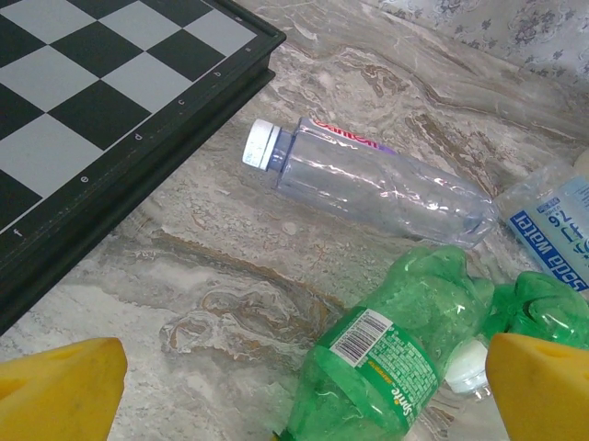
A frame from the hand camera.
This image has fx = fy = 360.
The side of the image the black-and-white checkered board at column 83, row 93 must move toward to reach the green Sprite bottle at column 396, row 358 is the right.
The black-and-white checkered board at column 83, row 93 is the target; the vertical direction the green Sprite bottle at column 396, row 358 needs to travel in the image is up.
